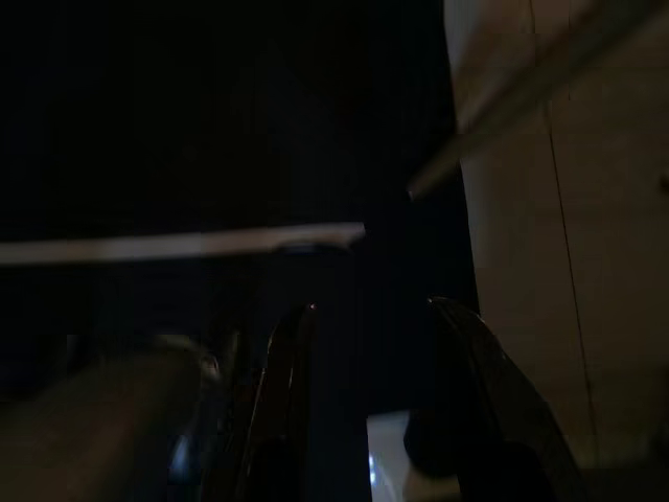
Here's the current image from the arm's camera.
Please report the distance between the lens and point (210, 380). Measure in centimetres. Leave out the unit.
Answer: 35.0
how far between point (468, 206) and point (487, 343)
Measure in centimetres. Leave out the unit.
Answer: 58.8
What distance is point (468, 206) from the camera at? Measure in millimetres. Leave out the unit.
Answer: 638
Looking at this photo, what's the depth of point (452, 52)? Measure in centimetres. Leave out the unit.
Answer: 65.7
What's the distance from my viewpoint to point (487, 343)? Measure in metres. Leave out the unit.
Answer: 0.083
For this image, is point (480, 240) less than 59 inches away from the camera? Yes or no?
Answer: Yes
